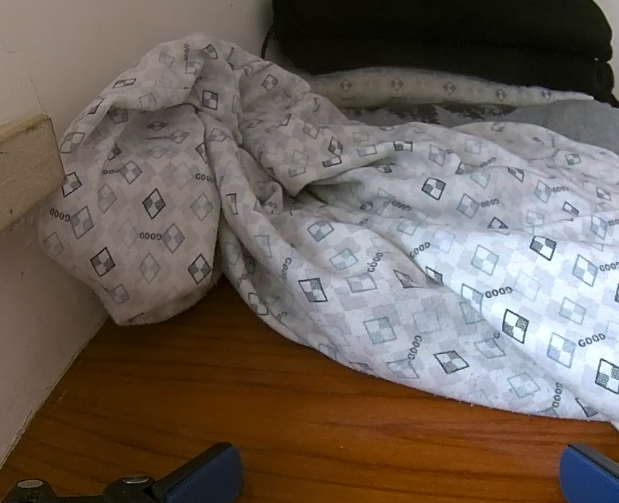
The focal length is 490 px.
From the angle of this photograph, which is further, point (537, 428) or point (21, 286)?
point (21, 286)

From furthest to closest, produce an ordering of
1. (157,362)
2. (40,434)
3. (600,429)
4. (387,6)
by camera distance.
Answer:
(387,6) → (157,362) → (40,434) → (600,429)

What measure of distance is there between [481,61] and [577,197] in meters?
0.175

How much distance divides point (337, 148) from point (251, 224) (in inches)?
2.85

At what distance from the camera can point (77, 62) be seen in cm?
19.3

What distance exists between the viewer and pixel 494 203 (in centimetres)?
21.8

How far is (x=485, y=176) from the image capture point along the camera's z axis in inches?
9.00

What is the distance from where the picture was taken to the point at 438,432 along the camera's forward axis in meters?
0.146

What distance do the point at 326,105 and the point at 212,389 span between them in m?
0.180

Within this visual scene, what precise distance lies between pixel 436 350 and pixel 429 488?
52 millimetres

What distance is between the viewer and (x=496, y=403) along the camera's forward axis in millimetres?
149

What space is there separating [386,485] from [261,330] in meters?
0.089

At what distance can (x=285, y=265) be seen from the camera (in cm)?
19.0

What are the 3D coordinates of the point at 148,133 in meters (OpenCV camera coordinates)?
(-0.074, -0.055, 0.213)

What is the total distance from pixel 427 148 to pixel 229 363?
0.141 meters

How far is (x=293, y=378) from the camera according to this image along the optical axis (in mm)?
176

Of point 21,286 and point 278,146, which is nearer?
point 21,286

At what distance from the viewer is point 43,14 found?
0.165m

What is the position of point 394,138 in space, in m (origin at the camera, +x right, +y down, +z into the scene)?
(0.043, -0.060, 0.255)

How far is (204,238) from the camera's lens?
0.207m

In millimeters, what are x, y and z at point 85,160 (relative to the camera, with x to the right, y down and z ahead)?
(-92, -39, 186)

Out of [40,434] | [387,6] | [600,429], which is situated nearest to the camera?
[600,429]

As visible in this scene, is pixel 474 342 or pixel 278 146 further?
pixel 278 146
